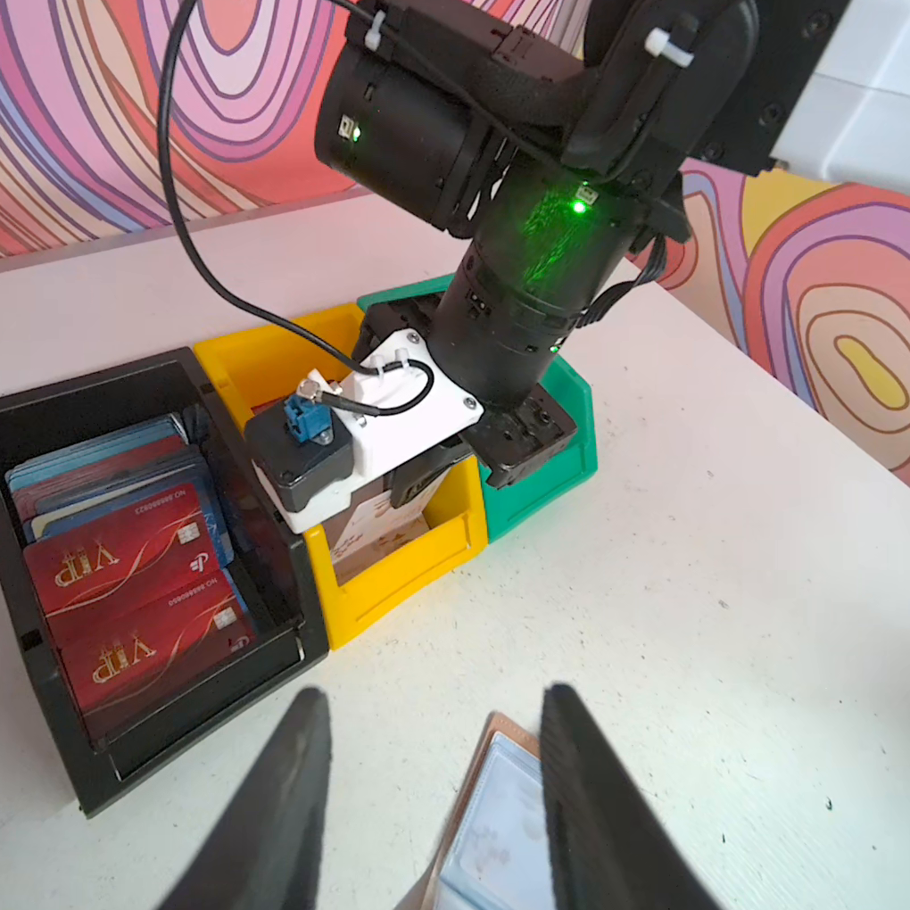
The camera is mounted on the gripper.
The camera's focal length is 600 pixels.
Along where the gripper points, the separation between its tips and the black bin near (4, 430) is 20.9 cm.
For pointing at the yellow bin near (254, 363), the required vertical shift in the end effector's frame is down.
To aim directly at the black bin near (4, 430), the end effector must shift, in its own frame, down.
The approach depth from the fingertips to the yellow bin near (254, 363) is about 30.0 cm.
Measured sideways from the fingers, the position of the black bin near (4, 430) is 22.6 cm to the left.
